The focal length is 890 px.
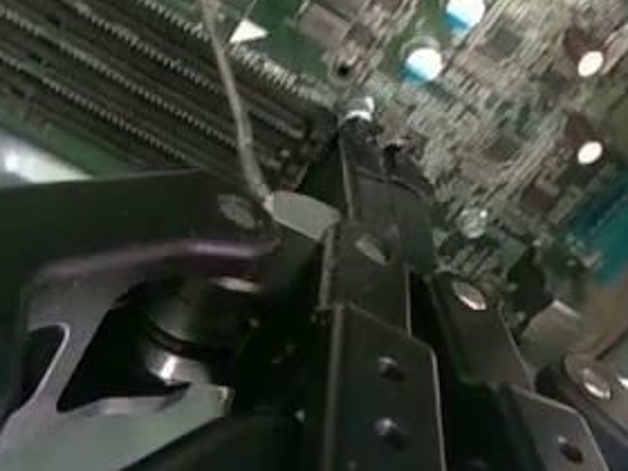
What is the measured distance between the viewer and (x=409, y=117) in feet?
0.692

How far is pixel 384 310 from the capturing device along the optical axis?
10.9cm

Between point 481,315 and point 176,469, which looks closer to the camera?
point 176,469

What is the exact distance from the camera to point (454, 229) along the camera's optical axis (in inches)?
8.94

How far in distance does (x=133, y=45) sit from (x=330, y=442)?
145 mm

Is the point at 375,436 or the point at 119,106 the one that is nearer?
the point at 375,436

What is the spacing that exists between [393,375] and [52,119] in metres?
0.146

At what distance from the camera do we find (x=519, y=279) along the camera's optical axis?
228 mm

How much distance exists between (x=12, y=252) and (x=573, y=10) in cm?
15.0

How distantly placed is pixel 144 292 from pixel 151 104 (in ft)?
0.368

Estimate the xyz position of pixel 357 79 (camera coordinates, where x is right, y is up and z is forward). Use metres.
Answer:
(0.010, 0.036, 0.206)

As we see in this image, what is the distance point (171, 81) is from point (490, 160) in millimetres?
78

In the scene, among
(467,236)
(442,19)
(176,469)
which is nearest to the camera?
(176,469)

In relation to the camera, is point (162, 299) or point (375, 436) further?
point (162, 299)

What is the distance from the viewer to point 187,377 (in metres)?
0.107

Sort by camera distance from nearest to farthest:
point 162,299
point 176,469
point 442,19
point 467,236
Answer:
point 176,469 → point 162,299 → point 442,19 → point 467,236

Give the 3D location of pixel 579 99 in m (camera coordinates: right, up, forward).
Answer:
(0.062, 0.032, 0.207)

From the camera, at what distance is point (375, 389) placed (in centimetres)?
8.7

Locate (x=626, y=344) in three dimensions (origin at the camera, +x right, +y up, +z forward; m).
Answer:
(0.072, -0.025, 0.204)

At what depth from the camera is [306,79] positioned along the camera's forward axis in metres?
0.207

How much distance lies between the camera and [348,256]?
0.117 metres

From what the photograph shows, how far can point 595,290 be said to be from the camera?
22.1 cm
